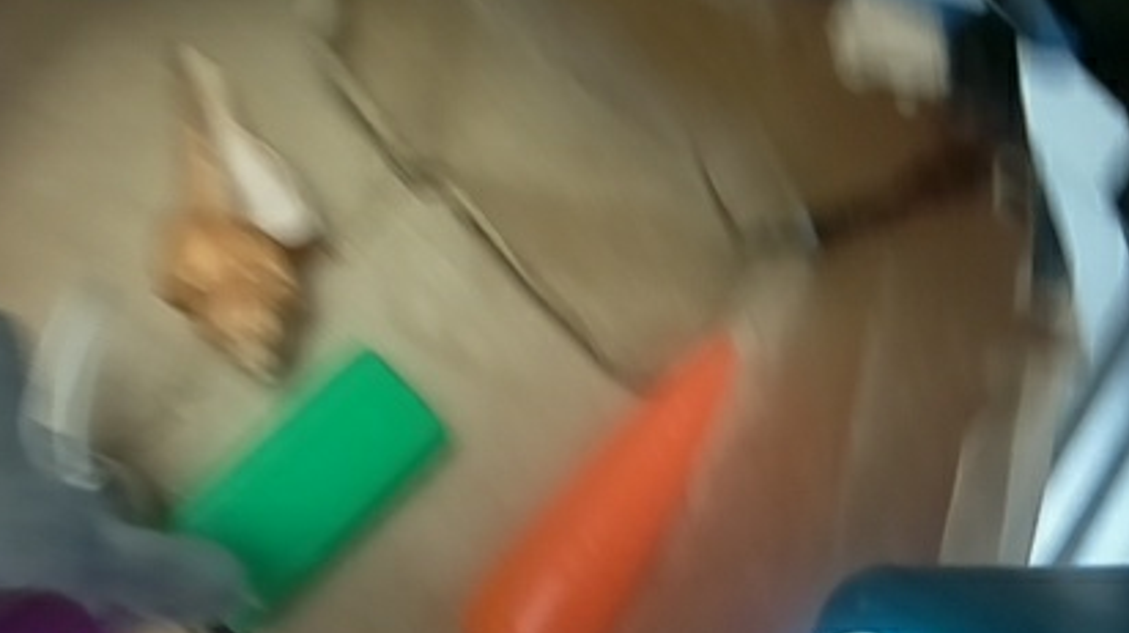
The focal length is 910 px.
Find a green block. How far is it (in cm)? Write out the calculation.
Location: (313, 475)
Edge pixels: (270, 430), (362, 531)
Span in pixels = sqrt((362 - 270)**2 + (531 - 430)**2) = 137 px
Physical span ~ 2.9 cm
Distance from the camera = focal length * physical span / span in pixels = 910 * 2.9 / 137 = 19.3 cm
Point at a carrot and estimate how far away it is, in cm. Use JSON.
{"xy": [606, 524], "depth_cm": 19.9}
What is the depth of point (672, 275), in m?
0.228
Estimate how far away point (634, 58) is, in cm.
23.1
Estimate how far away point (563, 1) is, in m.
0.231
